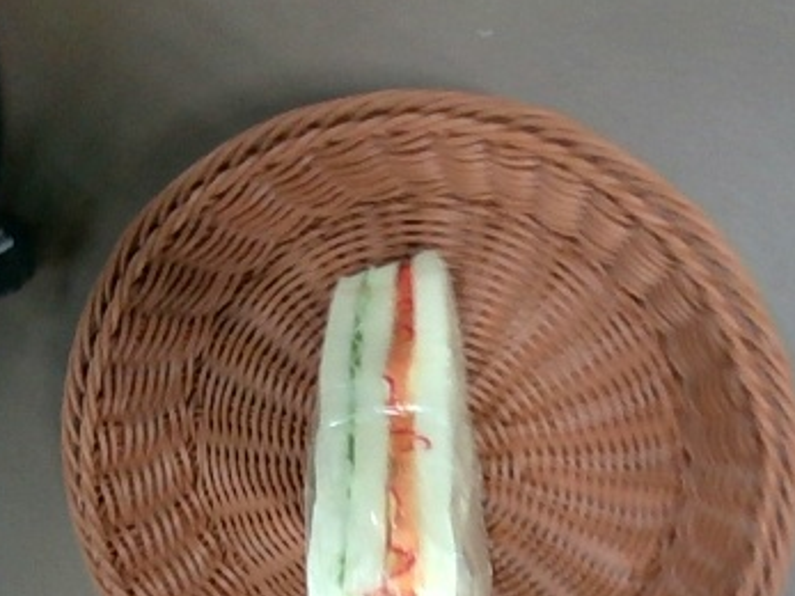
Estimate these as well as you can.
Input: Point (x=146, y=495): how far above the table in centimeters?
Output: 3.3 centimeters
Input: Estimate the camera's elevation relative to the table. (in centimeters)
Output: 38.1 centimeters
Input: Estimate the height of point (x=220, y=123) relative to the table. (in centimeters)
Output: 0.0 centimeters
